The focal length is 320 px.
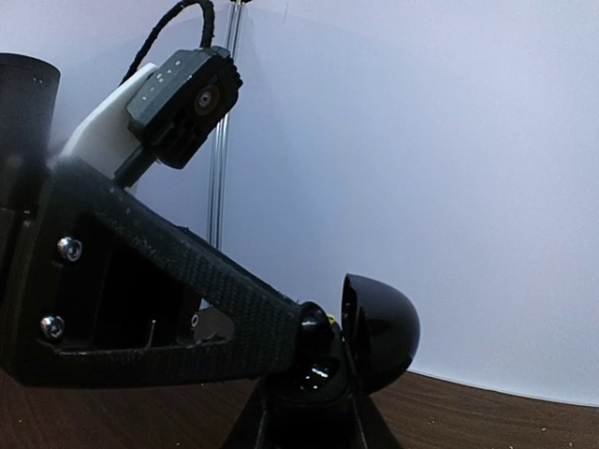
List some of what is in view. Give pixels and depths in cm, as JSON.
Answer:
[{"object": "open black charging case", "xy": [380, 326], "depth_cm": 6.9}]

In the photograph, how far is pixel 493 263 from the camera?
51.2cm

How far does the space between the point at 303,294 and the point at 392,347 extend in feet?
2.27

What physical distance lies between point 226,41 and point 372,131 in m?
0.55

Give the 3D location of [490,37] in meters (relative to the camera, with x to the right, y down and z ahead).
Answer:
(0.371, -0.367, 0.480)

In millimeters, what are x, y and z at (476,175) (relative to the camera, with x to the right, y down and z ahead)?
(321, -88, 526)

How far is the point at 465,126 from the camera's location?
53.3cm

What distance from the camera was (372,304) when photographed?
0.07 metres

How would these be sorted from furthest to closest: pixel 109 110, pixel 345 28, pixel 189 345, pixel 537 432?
pixel 345 28 > pixel 537 432 > pixel 109 110 > pixel 189 345

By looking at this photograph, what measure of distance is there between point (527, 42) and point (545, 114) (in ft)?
0.50

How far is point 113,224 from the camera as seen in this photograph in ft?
0.22

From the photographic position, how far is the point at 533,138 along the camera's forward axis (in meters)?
0.46

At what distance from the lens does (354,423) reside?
60 mm

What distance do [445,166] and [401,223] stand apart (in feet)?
0.47

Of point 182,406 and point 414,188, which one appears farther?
point 414,188

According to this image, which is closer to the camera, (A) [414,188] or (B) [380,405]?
(B) [380,405]

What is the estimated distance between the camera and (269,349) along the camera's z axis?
0.225 ft

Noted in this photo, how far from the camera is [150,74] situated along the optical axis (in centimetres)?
11.7
